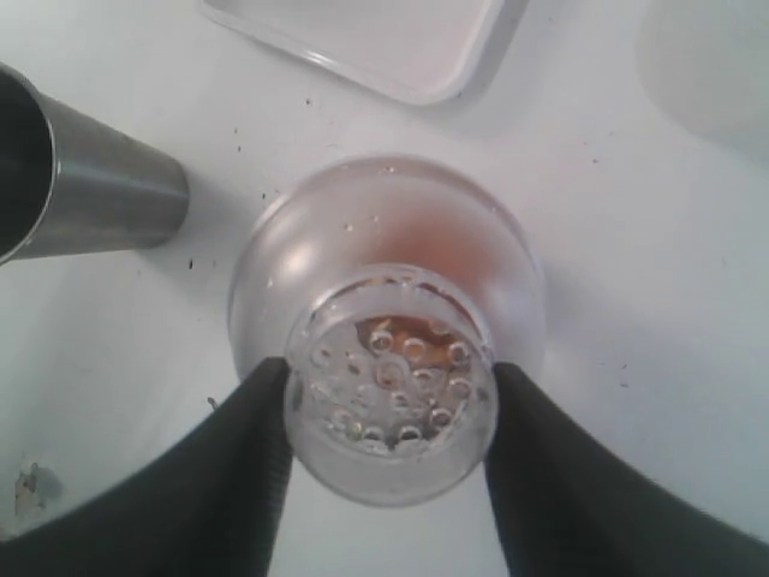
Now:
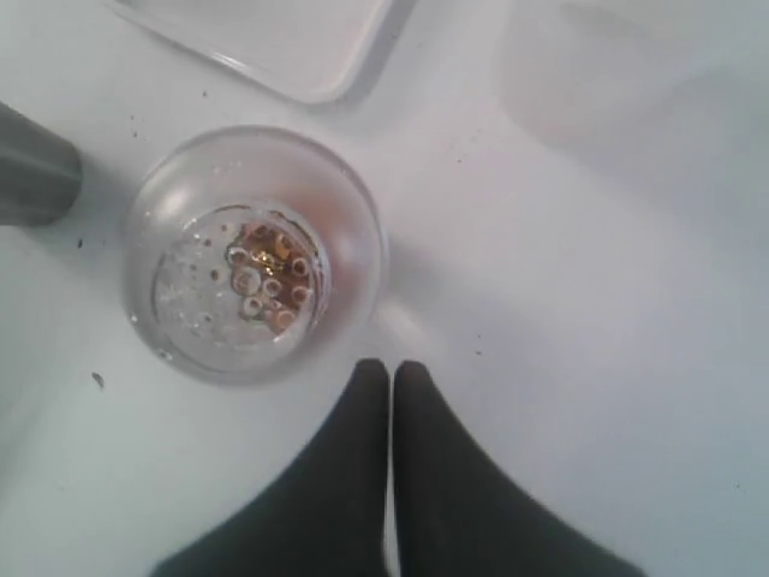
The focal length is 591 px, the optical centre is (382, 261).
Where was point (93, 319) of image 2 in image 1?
[205, 342]
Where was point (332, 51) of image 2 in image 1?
[444, 43]
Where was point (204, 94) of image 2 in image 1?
[308, 101]
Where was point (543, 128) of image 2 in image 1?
[701, 115]
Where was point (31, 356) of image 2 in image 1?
[148, 379]
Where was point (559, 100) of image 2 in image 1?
[720, 81]
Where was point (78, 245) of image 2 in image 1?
[189, 266]
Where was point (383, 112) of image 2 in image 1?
[504, 108]
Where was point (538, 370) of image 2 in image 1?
[700, 405]
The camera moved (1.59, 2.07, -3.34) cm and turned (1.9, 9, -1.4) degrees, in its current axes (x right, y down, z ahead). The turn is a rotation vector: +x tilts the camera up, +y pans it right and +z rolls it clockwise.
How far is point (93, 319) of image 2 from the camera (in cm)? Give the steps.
Match in image 1: (205, 342)
Lens distortion: small
Without the rotation = (205, 342) rotated by (-1.9, -9, 1.4) degrees = (94, 362)
Parallax in y = 362 - 319 = 43 px
Pixels from centre = 362 - 261 = 101 px
Depth = (focal length * move down - pixels from centre * move ahead) / parallax = (591 * 2.07 - 101 * (-3.34)) / 43 = (1223.37 - (-337.34)) / 43 = 1560.71 / 43 = 36.3 cm
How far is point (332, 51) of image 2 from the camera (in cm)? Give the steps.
Match in image 1: (444, 43)
Lens distortion: small
Without the rotation = (444, 43) rotated by (-1.9, -9, 1.4) degrees = (356, 66)
Parallax in x = 356 - 332 = 24 px
Pixels from centre = 356 - 382 = -26 px
Depth = (focal length * move right - pixels from centre * move ahead) / parallax = (591 * 1.59 - (-26) * (-3.34)) / 24 = (939.69 - 86.84) / 24 = 852.85 / 24 = 35.5 cm
